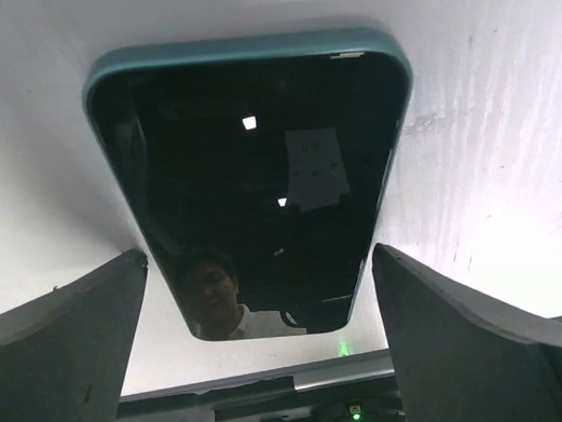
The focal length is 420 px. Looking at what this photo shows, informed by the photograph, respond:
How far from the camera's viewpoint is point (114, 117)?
92 millimetres

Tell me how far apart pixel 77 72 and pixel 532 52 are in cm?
10.0

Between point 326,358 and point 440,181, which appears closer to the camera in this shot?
point 440,181

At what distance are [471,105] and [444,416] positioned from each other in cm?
7.3

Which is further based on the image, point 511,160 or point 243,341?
point 243,341

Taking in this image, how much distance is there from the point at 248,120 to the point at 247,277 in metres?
0.071

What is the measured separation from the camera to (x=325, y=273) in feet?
0.507

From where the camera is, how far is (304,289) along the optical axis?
16.3cm

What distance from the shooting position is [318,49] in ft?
0.278

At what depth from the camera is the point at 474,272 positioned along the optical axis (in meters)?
0.173

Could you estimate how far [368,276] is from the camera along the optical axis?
172mm

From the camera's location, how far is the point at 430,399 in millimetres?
101

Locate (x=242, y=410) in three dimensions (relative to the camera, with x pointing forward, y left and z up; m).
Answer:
(0.308, 0.029, -0.146)

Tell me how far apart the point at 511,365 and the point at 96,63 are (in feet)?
0.311

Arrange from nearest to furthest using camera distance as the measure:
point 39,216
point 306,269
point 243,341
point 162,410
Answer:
point 39,216 < point 306,269 < point 243,341 < point 162,410

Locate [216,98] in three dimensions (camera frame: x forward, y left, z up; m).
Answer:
(0.091, 0.014, 0.024)

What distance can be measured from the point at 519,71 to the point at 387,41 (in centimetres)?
3.5

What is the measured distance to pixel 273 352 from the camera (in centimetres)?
22.3

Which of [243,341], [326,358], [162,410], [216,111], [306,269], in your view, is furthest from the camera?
[162,410]

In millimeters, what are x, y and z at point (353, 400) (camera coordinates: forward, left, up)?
(286, -48, -127)

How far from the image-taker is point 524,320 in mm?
83

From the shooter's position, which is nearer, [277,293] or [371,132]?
[371,132]

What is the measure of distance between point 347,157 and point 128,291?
78 mm
